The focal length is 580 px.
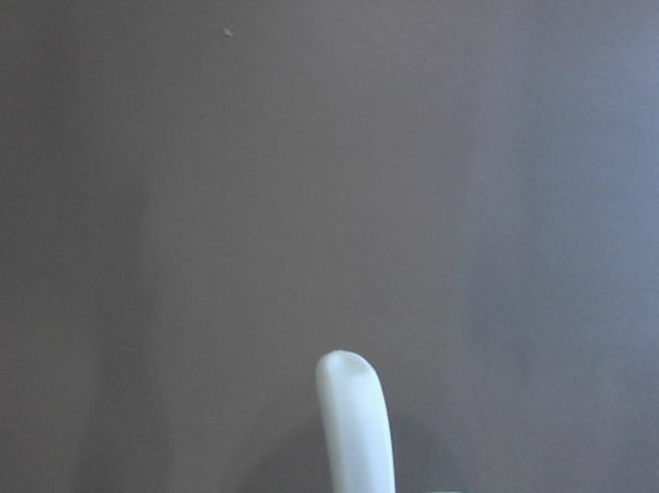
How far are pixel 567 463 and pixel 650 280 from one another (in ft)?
0.399

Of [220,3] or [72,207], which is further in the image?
[220,3]

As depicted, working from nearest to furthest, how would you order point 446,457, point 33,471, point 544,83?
point 33,471 < point 446,457 < point 544,83

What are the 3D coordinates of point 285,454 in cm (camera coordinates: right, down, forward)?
(-2.0, 9.7, 26.9)

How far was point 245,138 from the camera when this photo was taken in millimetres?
269

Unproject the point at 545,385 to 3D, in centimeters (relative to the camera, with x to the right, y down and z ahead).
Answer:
(12.0, 7.8, 32.3)

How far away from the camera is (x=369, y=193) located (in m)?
0.289

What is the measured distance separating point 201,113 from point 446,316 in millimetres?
157

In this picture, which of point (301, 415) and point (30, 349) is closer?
point (30, 349)

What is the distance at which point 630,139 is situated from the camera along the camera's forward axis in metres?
0.352

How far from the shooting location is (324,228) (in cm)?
28.0

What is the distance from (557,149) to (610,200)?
0.047 m

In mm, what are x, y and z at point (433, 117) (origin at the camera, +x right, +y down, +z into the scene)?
(54, -67, 304)

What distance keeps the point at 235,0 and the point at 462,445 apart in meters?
0.247

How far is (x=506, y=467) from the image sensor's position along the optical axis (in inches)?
12.29

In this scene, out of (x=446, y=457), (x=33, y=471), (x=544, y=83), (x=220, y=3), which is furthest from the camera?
(x=544, y=83)

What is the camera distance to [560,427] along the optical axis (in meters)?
0.326

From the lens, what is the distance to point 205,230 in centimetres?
26.1

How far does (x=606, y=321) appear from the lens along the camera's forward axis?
13.39 inches

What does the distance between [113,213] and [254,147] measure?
69 mm

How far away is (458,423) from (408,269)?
8.6 centimetres

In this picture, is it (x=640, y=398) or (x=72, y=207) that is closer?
(x=72, y=207)

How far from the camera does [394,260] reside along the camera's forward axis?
0.293m
